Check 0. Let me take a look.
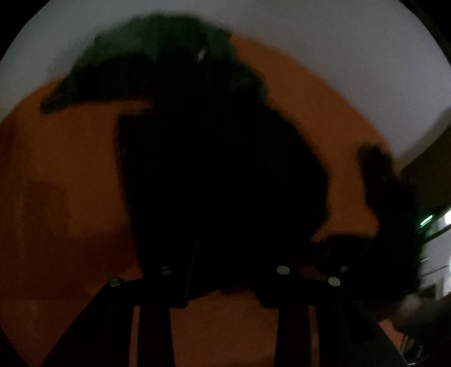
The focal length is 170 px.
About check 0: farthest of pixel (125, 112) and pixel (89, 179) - Pixel (125, 112).
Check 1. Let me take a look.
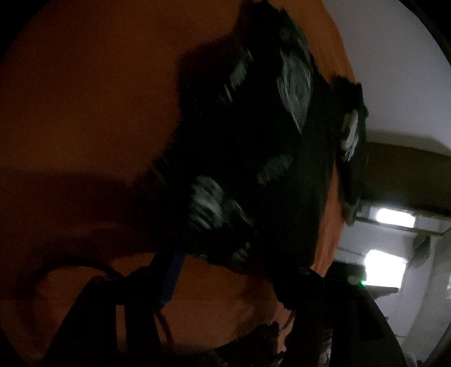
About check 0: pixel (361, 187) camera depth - 342 mm.
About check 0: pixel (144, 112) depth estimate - 224 mm.
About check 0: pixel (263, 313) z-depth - 170 mm.
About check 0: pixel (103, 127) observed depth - 193 mm.
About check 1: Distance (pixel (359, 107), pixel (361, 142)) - 121 mm.
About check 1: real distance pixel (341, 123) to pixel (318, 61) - 150 mm.
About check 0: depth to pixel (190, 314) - 149 mm.
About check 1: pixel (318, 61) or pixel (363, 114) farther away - Pixel (363, 114).
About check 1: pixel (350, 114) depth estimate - 295 mm.
